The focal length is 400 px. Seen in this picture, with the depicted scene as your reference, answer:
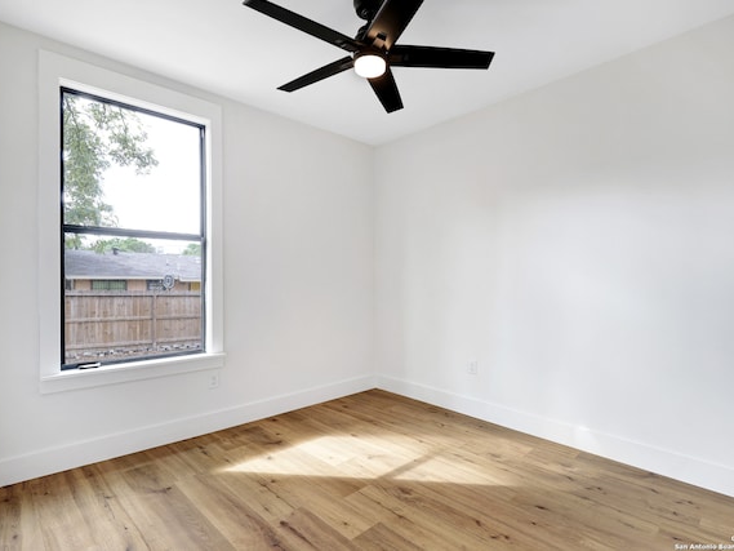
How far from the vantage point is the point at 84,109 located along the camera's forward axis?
269cm

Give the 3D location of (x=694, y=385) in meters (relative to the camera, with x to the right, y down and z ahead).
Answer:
(1.97, 0.66, 2.34)

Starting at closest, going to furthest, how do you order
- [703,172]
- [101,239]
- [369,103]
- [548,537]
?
[548,537] < [703,172] < [101,239] < [369,103]

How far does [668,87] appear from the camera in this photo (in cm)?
244

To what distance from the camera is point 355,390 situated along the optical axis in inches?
166

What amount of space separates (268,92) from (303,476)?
2.84m

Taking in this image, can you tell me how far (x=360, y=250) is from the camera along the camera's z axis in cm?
433

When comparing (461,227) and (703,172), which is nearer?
(703,172)

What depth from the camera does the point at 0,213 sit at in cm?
233

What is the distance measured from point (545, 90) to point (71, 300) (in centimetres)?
369

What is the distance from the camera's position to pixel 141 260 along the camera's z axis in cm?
292

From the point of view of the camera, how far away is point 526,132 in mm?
3136

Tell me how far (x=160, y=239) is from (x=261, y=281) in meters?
0.86

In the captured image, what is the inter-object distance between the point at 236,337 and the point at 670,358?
311 cm

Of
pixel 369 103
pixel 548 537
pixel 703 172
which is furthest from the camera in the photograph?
pixel 369 103

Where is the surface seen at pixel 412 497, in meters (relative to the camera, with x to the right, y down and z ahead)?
(0.26, 1.26, 2.24)

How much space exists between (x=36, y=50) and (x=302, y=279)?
2405 mm

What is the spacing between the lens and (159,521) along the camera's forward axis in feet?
6.66

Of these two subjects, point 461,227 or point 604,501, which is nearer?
point 604,501

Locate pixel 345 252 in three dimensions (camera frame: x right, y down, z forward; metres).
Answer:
(-0.23, -0.24, 4.18)

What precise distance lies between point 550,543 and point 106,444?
2725 millimetres

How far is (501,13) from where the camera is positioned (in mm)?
2220

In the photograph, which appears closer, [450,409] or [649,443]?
[649,443]
